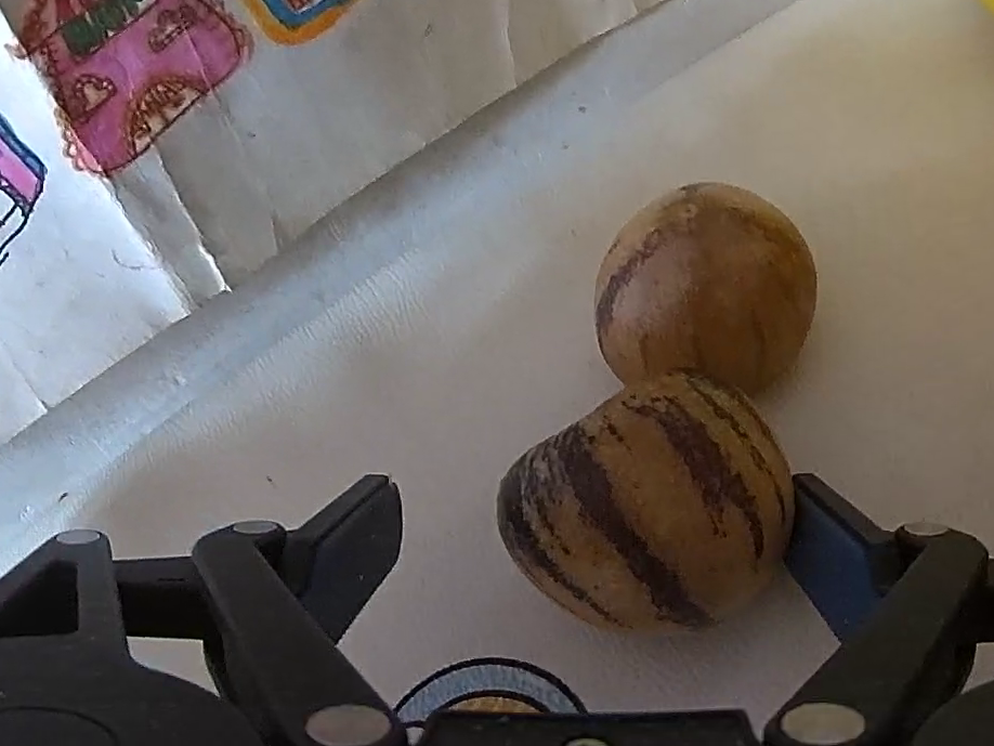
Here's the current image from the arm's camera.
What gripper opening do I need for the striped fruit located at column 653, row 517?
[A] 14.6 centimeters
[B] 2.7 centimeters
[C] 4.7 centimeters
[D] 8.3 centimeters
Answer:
C
